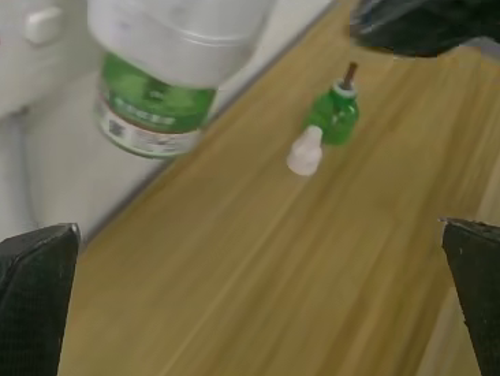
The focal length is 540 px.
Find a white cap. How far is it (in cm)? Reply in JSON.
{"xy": [303, 149], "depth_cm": 43.5}
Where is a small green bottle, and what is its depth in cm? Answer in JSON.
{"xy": [335, 110], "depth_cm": 44.8}
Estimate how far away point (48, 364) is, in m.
0.08
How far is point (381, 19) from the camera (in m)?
0.14
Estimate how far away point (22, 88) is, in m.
0.20
